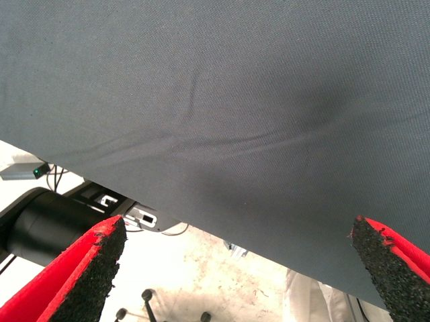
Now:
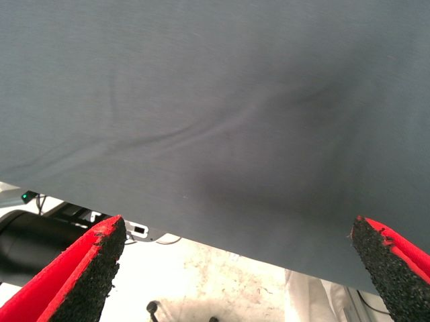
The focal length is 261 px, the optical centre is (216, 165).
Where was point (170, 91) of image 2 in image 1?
[255, 95]
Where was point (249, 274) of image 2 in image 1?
[248, 275]
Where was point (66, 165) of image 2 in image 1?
[126, 156]
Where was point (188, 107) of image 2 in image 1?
[270, 113]
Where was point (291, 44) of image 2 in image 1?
[396, 62]
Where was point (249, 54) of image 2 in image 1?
[349, 67]
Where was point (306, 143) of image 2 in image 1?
[386, 164]
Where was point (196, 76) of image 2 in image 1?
[287, 82]
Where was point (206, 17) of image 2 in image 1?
[312, 23]
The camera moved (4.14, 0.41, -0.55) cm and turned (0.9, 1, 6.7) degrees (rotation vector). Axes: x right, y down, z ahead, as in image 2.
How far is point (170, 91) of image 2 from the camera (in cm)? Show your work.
In image 1: (255, 95)
Lens distortion: small
Corrected for the turn = (255, 95) rotated by (-0.9, -1, -6.7) degrees = (242, 96)
Parallax in x = 242 - 170 = 72 px
Pixels from centre = 242 - 216 = 26 px
Depth = (focal length * move right - pixels from centre * move ahead) / parallax = (261 * 4.14 - 26 * (-0.55)) / 72 = (1080.54 - (-14.3)) / 72 = 1094.84 / 72 = 15.2 cm
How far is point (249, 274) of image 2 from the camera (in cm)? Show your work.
In image 1: (248, 275)
Lens distortion: small
Corrected for the turn = (248, 275) rotated by (-0.9, -1, -6.7) degrees = (256, 275)
Parallax in x = 256 - 249 = 7 px, too small to triangulate
Depth by eye: about 151.8 cm
